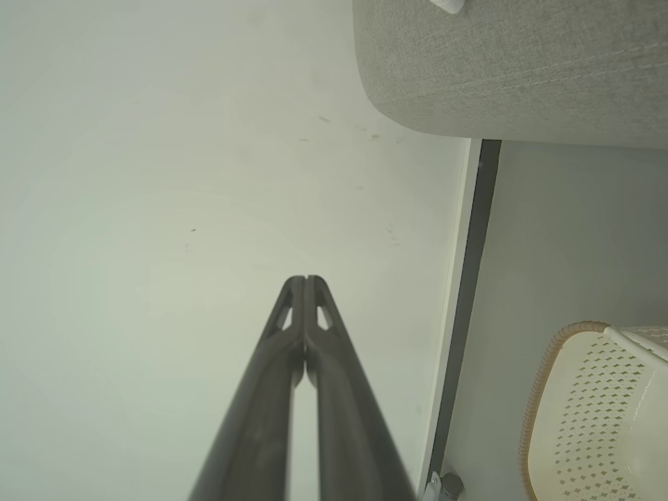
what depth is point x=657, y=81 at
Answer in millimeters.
Close to 139 mm.
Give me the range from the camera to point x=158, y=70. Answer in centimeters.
That's 52.2 cm.
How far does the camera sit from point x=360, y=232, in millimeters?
Roughly 689 mm from the viewpoint.
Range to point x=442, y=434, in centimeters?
Approximately 96.7 cm.
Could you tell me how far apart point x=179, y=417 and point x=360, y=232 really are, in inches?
About 24.1 in, straight-line.
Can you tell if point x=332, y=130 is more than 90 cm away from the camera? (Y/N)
N
